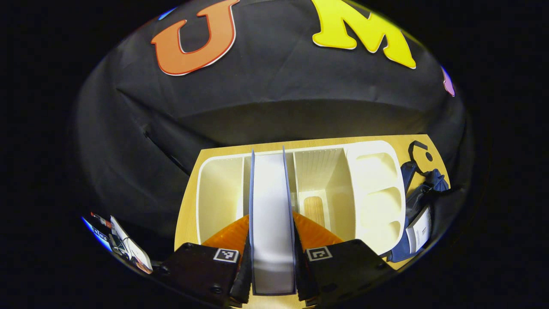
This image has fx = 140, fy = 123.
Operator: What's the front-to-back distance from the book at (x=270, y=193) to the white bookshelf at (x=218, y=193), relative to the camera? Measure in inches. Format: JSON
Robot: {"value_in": 4.1}
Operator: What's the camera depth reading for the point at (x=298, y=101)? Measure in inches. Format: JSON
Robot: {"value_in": 12.7}
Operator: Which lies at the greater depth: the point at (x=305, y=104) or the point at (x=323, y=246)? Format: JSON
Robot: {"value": "point at (x=305, y=104)"}
